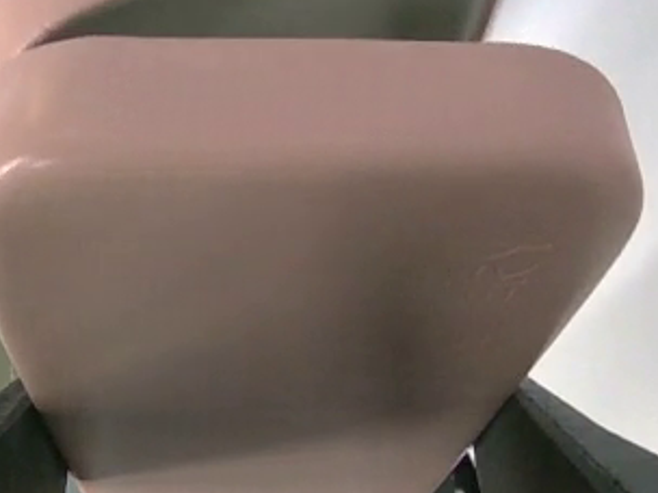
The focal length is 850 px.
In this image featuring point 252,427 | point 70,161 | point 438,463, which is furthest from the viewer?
point 438,463

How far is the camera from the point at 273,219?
0.08m

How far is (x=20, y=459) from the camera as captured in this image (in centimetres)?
10.4

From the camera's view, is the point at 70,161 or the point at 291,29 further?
the point at 291,29

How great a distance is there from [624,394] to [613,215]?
11.84 inches

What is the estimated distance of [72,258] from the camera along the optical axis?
0.268ft

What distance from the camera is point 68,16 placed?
0.286 feet

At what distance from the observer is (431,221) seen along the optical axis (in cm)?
8.3

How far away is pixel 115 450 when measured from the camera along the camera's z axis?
0.404 ft

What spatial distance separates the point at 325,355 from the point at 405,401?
20 mm

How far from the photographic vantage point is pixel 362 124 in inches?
3.02

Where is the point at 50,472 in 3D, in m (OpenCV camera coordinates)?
(-0.039, 0.032, 0.117)

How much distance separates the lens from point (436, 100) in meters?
0.08

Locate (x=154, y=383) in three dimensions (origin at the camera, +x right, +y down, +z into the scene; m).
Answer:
(-0.022, 0.017, 0.105)

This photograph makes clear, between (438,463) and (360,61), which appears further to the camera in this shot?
(438,463)

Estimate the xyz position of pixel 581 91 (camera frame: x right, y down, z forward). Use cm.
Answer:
(2.4, -1.5, 8.3)

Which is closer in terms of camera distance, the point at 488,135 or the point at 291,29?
the point at 488,135

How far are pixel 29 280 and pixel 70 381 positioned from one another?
2.4cm

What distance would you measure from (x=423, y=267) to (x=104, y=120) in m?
0.04

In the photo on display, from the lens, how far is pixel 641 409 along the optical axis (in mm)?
353

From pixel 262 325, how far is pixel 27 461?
0.04 m

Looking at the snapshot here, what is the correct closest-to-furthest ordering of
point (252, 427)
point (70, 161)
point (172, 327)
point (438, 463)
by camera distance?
point (70, 161) → point (172, 327) → point (252, 427) → point (438, 463)
